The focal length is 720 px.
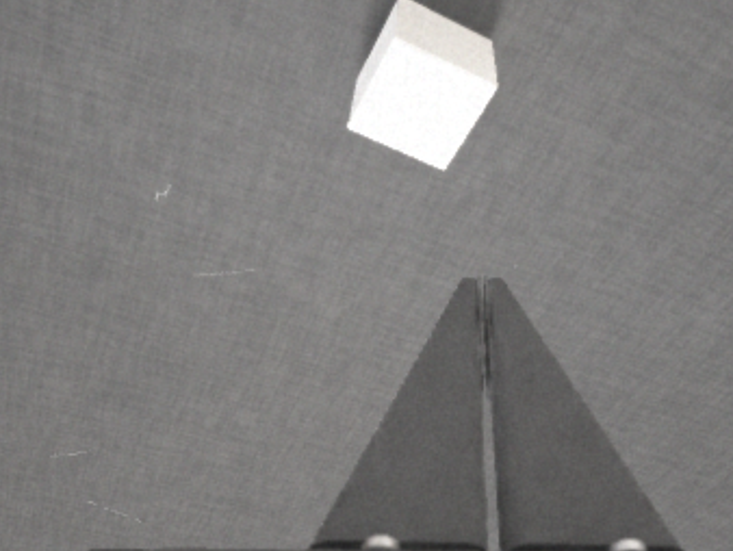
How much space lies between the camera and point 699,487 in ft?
1.146

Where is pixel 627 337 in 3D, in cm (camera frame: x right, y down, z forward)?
(10.5, 2.5, 28.3)

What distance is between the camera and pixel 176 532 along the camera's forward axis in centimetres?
40.7

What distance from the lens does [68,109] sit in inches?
9.19

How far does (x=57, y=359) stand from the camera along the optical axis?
0.316 m

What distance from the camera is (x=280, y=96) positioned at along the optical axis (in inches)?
8.79

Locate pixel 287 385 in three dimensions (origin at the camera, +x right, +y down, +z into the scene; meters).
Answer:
(-0.033, 0.046, 0.318)

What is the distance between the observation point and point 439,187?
241mm

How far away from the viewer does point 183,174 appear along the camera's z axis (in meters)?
0.247

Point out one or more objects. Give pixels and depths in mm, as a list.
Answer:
- cube (423,83): 183 mm

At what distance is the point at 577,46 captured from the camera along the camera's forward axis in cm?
20.3
